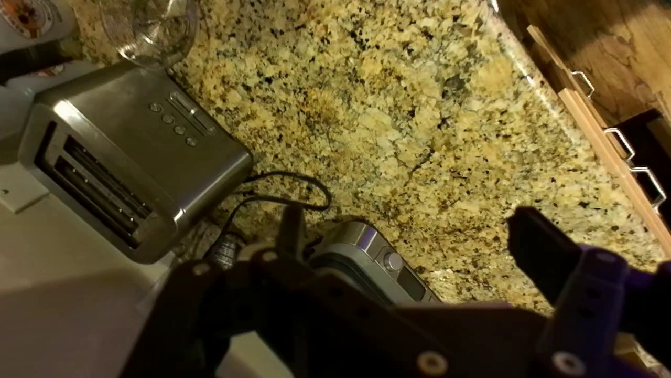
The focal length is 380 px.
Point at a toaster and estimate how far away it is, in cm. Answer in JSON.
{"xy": [129, 151], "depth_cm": 50.7}
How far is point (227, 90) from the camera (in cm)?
61.9
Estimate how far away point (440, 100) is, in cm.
52.1
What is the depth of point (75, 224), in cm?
63.7
